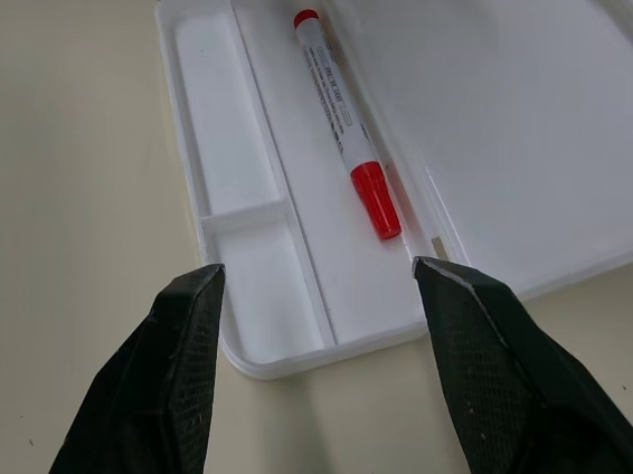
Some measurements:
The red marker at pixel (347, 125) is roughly 1.3 cm across.
